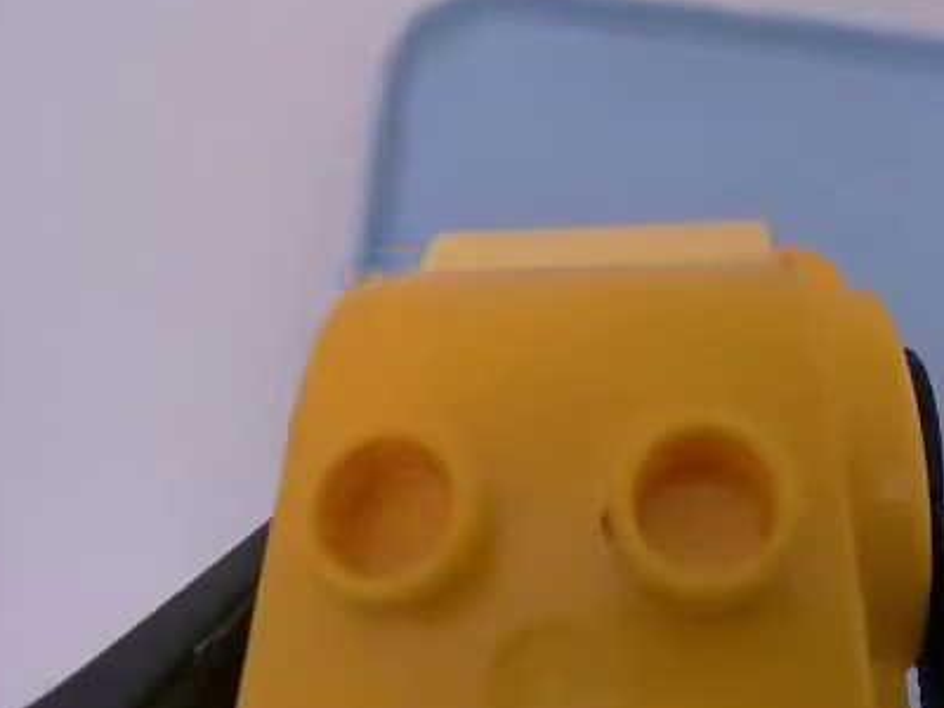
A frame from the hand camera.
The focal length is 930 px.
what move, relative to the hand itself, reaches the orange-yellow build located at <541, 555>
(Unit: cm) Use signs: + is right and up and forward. -0.6, 2.3, -2.2
